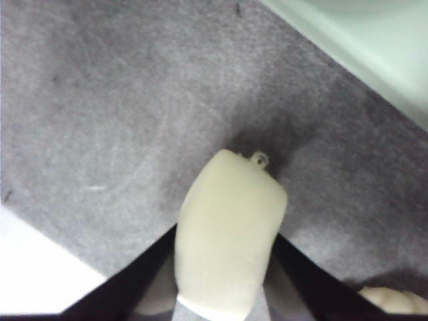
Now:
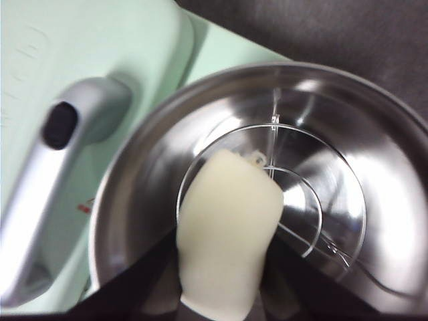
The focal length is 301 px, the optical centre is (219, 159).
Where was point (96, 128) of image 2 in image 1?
out of view
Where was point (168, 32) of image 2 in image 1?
out of view
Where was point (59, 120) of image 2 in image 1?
out of view
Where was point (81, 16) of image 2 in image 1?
out of view
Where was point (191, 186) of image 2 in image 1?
moved
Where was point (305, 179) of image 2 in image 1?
out of view
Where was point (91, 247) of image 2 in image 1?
out of view
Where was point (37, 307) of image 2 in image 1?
out of view
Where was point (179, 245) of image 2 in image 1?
on the gripper
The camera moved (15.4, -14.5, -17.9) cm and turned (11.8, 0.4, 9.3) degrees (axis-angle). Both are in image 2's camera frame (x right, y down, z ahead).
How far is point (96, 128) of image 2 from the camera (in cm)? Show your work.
Match in image 1: out of view, so can't triangulate
Estimated depth ≈ 15.0 cm
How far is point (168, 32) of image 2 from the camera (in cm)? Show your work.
Match in image 1: out of view, so can't triangulate
Estimated depth ≈ 16.1 cm
